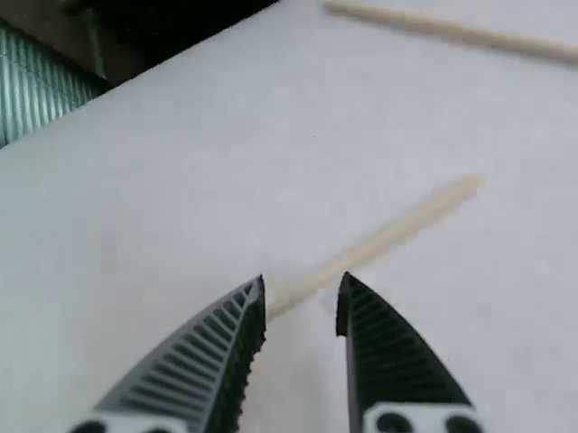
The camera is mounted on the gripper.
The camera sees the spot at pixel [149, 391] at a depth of 0.09 meters.
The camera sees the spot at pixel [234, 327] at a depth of 0.11 meters.
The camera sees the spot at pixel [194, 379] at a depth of 0.09 meters.
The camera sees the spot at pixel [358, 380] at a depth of 0.09 meters.
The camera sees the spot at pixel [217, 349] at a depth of 0.10 meters.
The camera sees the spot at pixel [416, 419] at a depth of 0.08 meters.
